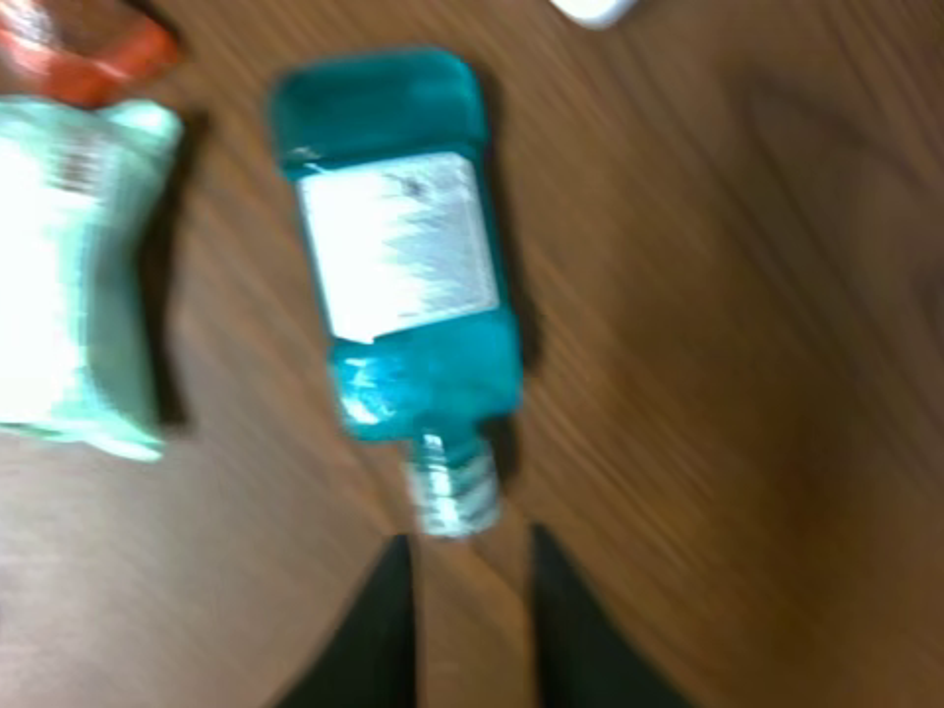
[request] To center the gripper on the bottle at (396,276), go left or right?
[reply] Left.
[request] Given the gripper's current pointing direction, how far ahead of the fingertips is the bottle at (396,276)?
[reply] 13.8 centimeters.
